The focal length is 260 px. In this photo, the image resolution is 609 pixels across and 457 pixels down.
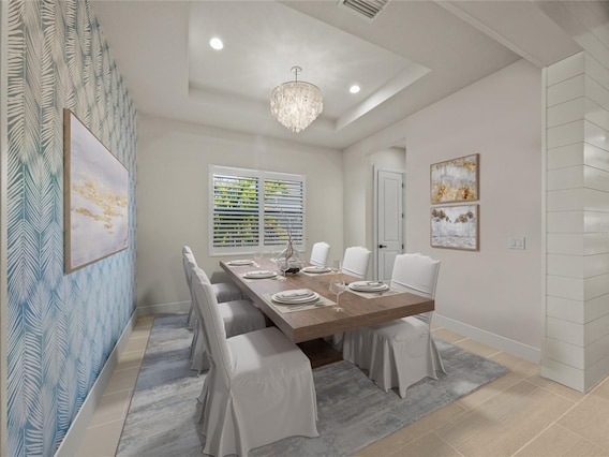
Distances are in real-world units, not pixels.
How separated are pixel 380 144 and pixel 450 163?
1319 millimetres

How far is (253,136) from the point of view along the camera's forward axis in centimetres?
413

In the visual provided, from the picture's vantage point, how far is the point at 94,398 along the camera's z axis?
1.64 meters

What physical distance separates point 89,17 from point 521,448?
370cm

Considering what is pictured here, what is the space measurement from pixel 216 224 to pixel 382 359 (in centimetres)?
295

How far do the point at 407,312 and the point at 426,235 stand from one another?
1.98m

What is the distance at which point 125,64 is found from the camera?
7.64ft

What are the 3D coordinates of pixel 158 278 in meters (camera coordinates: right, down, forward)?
(-2.07, 0.70, 3.52)

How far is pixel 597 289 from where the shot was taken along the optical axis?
2.11m

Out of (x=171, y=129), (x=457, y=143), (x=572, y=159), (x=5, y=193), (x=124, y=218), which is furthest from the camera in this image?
(x=171, y=129)

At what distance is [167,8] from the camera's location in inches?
68.9

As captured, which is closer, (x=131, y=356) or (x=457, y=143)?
(x=131, y=356)

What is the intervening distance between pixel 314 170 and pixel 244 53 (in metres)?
2.43

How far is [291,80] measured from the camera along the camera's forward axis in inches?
117

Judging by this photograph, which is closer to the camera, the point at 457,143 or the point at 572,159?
the point at 572,159

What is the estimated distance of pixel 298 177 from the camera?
4.52 m

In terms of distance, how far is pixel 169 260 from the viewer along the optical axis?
359 cm

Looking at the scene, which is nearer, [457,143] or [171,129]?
[457,143]

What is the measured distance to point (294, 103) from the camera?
2.59 meters

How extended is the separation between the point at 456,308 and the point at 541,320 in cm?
86

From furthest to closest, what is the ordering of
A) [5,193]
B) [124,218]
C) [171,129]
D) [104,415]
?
[171,129] → [124,218] → [104,415] → [5,193]

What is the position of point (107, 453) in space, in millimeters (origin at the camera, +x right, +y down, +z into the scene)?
(-1073, 1221, 1342)

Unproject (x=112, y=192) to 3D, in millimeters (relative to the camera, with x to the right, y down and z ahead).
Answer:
(-1590, -295, 2036)
